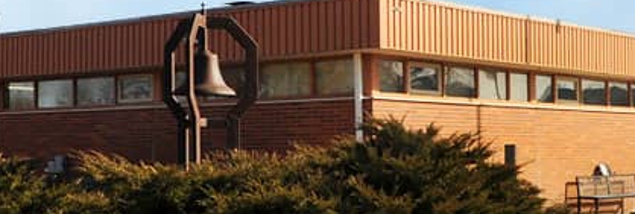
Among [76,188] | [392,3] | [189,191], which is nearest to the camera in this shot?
[189,191]

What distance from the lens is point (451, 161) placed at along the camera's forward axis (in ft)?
25.9

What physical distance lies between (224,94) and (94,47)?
29.6 feet

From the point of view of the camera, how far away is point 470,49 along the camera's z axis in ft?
53.9

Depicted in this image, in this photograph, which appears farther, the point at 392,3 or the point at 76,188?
the point at 392,3

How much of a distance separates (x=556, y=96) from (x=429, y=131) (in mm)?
11398

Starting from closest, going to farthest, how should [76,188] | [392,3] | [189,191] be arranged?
1. [189,191]
2. [76,188]
3. [392,3]

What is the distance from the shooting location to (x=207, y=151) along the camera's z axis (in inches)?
656

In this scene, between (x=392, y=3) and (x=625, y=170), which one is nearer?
(x=392, y=3)

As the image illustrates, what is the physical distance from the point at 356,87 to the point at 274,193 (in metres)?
8.62

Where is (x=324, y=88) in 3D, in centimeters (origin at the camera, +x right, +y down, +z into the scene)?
(10, -27, 1569)

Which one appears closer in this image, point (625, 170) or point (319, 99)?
point (319, 99)

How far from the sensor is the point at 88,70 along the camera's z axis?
17.7 meters

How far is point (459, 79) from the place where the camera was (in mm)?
17018

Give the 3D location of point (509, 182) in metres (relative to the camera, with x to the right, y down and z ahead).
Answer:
(1.56, 0.62, 8.67)

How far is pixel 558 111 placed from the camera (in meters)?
19.1

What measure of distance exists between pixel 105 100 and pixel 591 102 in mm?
9191

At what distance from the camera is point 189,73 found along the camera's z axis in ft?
29.0

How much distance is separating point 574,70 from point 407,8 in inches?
196

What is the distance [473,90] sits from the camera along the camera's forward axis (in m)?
17.3

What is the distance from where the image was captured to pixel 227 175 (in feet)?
23.6

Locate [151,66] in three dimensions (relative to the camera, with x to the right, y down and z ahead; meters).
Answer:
(-2.73, -0.68, 16.88)

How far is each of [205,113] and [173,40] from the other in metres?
7.36
